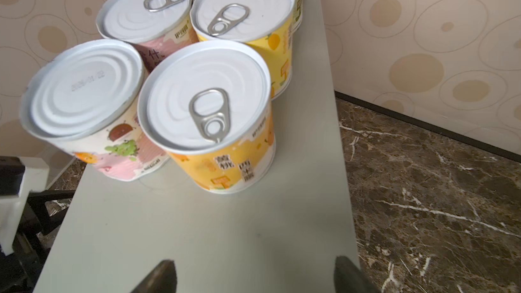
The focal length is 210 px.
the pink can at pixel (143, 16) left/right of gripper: left
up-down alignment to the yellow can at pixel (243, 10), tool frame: up 4.0 inches
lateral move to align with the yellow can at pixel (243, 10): left 0.2 inches
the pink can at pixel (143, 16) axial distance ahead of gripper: 4.9 inches
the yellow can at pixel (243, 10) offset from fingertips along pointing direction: 4.5 inches
